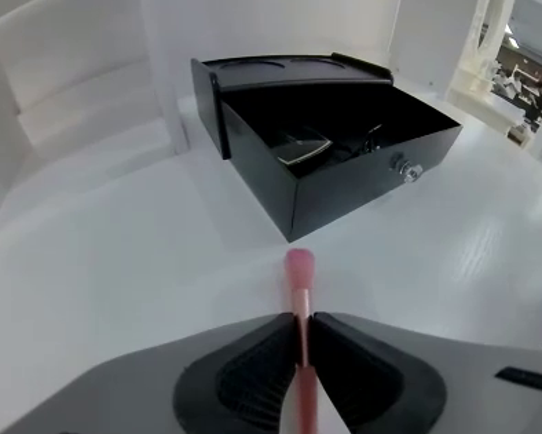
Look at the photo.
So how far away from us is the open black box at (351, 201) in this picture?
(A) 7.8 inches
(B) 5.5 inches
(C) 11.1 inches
(B) 5.5 inches
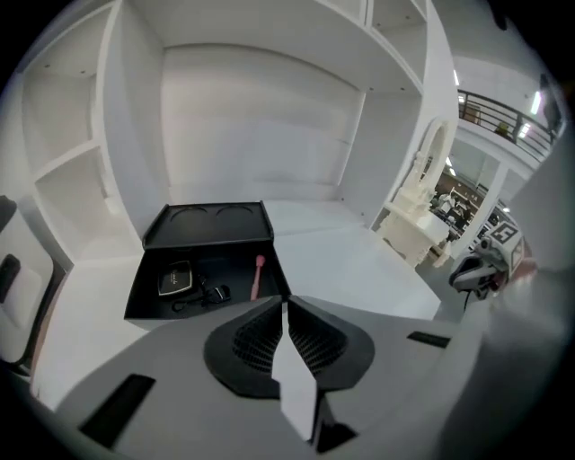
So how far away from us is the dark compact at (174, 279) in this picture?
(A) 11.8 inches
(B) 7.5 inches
(B) 7.5 inches
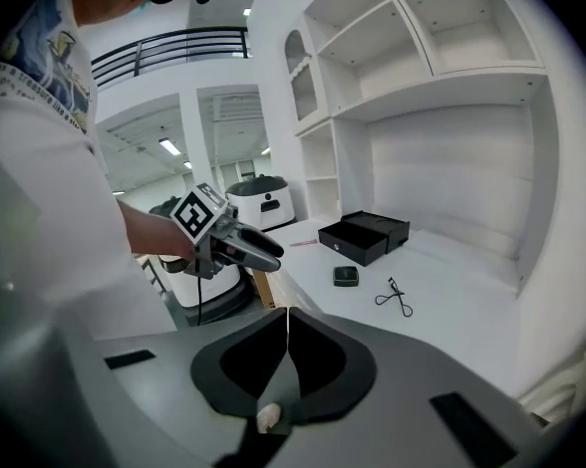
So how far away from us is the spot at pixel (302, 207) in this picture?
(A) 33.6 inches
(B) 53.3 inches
(B) 53.3 inches
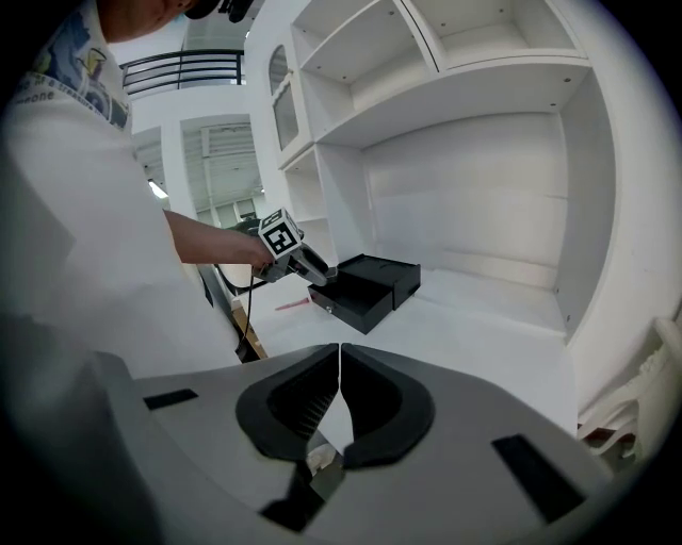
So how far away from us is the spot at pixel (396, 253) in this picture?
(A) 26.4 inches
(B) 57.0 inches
(A) 26.4 inches
